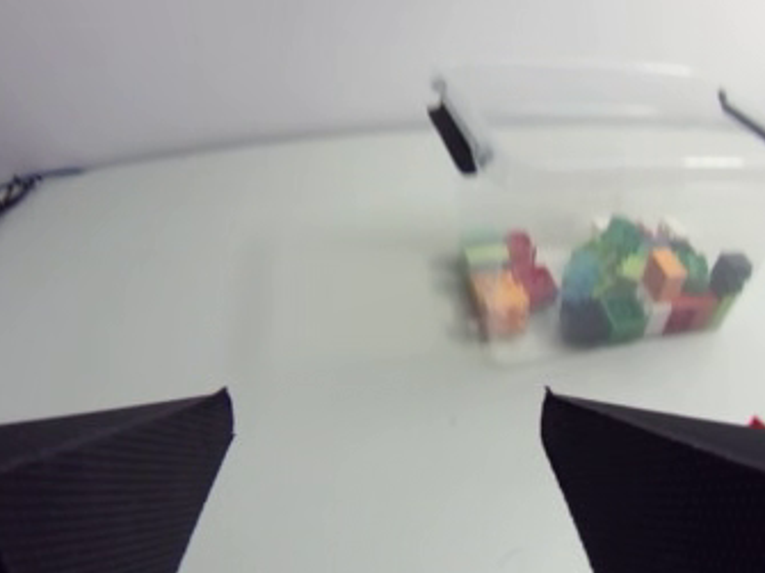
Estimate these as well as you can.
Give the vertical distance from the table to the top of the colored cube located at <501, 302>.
around 66 mm
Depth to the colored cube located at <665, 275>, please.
around 337 mm
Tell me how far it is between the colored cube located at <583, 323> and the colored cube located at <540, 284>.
around 58 mm
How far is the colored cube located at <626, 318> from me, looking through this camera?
around 366 mm
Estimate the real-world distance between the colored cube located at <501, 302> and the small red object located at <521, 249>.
around 58 mm
